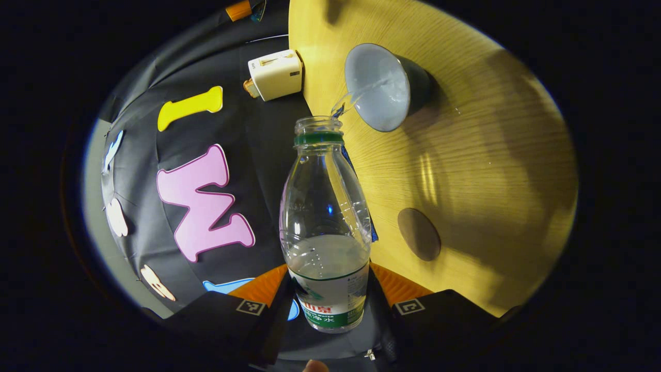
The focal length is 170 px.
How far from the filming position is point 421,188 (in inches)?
6.66

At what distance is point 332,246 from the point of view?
91 millimetres

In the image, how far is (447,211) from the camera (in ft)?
0.455

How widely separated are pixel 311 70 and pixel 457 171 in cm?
47.6

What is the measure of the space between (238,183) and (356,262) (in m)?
0.463

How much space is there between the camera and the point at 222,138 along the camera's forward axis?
43.5 cm

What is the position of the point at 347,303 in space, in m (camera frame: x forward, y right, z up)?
(0.096, 0.010, -0.095)

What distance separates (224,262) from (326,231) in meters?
0.506

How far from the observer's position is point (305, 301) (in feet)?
0.326

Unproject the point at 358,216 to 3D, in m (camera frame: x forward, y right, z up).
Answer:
(0.098, 0.015, -0.019)

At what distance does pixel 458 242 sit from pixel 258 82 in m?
0.584

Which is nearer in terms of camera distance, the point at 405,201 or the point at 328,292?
the point at 328,292

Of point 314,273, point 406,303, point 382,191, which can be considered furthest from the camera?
point 382,191

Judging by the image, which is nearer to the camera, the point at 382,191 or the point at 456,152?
the point at 456,152

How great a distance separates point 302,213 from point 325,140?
0.159ft

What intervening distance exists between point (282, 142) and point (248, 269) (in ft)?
1.564

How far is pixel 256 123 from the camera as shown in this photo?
1.582ft

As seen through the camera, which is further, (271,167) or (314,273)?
(271,167)

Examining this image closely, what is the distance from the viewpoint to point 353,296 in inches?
3.83

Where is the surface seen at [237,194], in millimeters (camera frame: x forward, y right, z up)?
(437, -283, -17)

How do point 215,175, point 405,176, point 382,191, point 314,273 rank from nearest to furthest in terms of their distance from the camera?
point 314,273 < point 405,176 < point 382,191 < point 215,175

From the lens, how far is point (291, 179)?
9.6cm

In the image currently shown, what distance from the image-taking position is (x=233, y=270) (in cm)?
39.5
